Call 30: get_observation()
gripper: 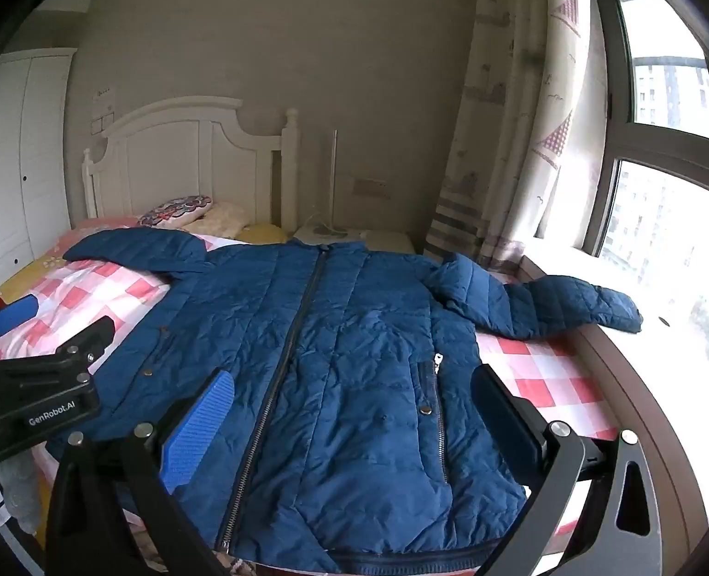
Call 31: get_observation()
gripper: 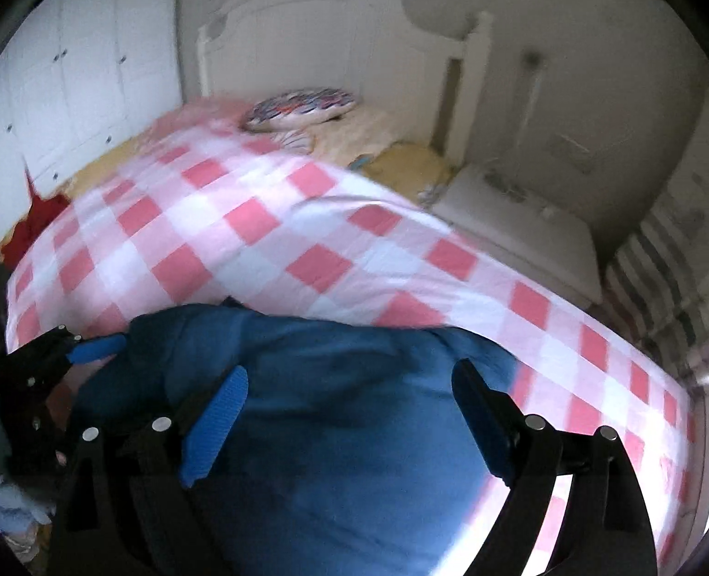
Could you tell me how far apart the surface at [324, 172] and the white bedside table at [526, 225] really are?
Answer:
About 22.8 inches, straight-line.
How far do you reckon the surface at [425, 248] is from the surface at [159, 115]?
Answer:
roughly 82.9 inches
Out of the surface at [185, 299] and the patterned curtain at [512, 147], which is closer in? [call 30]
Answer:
The surface at [185, 299] is in front.
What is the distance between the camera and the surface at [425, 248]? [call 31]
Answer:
I'd say 13.4 inches.
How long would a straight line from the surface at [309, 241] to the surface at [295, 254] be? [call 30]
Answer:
I get 24.5 inches.
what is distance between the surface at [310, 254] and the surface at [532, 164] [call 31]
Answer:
Straight line: 34.1 inches.
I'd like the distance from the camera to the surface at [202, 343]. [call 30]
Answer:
Estimated at 11.4 inches.
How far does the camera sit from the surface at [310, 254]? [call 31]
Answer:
The surface at [310, 254] sits about 12.6 inches away.
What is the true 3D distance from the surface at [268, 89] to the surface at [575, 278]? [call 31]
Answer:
56.3 inches
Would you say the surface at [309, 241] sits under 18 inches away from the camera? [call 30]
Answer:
no
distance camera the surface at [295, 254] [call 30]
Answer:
It's about 21.7 inches away.
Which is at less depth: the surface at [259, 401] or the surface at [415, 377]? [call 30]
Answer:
The surface at [259, 401], it seems.
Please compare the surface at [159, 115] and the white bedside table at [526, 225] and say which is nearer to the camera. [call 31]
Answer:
That's the white bedside table at [526, 225].
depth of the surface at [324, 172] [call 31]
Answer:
Its depth is about 16.2 inches.
